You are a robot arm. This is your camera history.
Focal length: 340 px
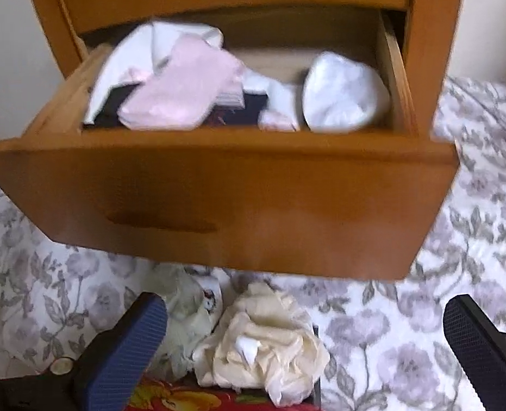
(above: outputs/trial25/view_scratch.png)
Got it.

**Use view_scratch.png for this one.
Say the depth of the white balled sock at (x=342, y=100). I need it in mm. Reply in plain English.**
The z-distance from the camera to the white balled sock at (x=342, y=100) is 275 millimeters.

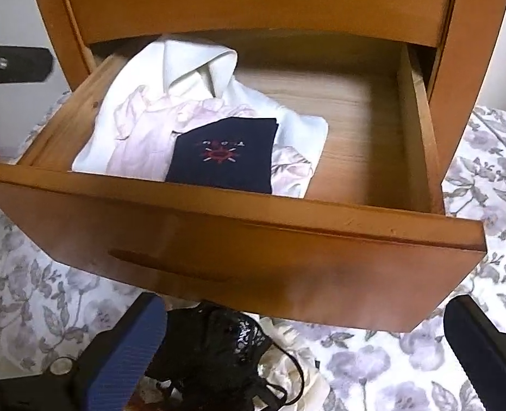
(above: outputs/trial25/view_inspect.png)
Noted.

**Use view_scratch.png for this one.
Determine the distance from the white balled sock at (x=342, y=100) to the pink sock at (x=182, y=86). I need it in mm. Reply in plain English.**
The Euclidean distance from the white balled sock at (x=342, y=100) to the pink sock at (x=182, y=86) measures 141 millimeters.

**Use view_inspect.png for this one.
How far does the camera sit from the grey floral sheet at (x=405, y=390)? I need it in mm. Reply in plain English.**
The estimated depth of the grey floral sheet at (x=405, y=390) from the camera is 306 millimeters.

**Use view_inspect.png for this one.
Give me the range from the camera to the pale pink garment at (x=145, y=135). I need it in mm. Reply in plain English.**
The pale pink garment at (x=145, y=135) has a depth from the camera of 298 millimeters.

